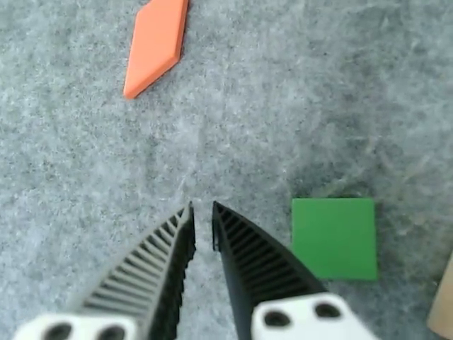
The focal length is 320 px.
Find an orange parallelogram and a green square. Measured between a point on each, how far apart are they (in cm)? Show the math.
Orange parallelogram: pixel (155, 42), depth ≈ 16.6 cm
Green square: pixel (335, 237), depth ≈ 13.8 cm
Gap in the image plane ≈ 12.7 cm
Depth gap = 16.6 − 13.8 = 2.8 cm
Total distance = √(gap in the image plane² + depth gap²) = √(12.7² + 2.8²) = 13.0 cm
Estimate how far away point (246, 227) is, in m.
0.110
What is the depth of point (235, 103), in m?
0.165
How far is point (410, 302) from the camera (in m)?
0.142
